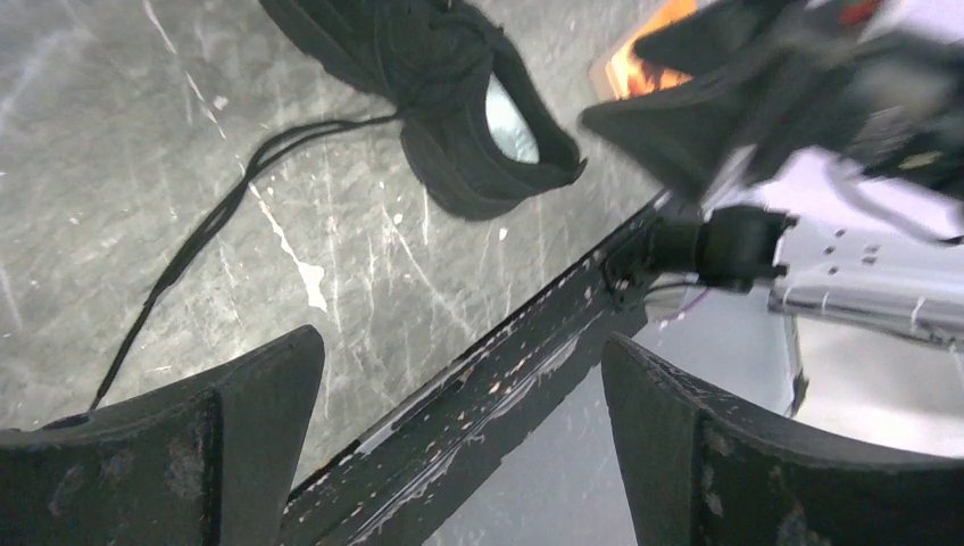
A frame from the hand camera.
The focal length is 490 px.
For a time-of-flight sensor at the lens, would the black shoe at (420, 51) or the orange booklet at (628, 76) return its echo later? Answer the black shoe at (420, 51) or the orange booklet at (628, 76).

The orange booklet.

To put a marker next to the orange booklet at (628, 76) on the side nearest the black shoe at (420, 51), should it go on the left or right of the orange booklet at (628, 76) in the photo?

Left.

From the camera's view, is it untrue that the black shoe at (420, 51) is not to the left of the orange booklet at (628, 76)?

Yes.

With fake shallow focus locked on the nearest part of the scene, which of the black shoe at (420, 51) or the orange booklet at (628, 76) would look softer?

The orange booklet.

